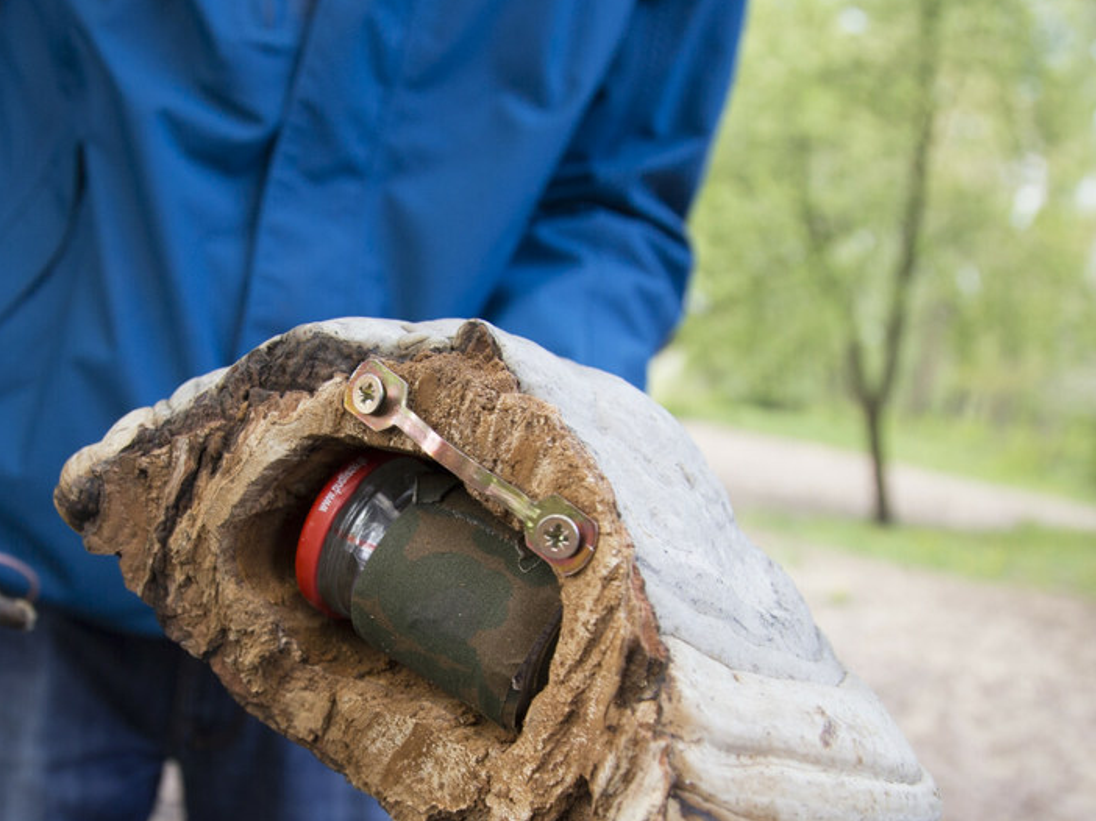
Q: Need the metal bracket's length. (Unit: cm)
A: 9.0 cm
